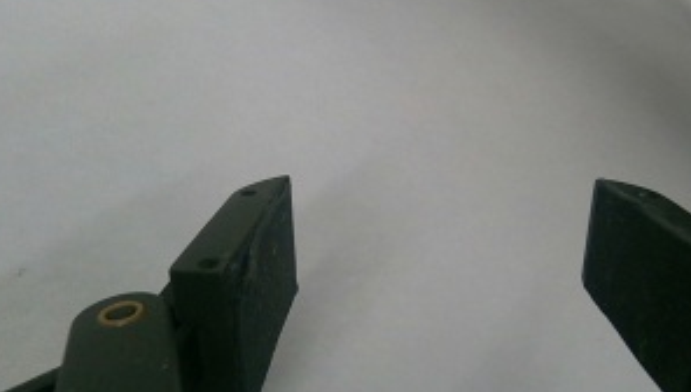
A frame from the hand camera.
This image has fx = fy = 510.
Which has more distance from the camera: point (377,155) or point (152,136)? Reply in plain English.
The more distant is point (377,155).
What depth would a depth sensor at the camera report for point (145,388)? Reply in plain English.
Looks like 5.7 centimeters.
How far away from the viewer does point (96,22) sit? Reply in plain English.
Roughly 16.7 centimeters.
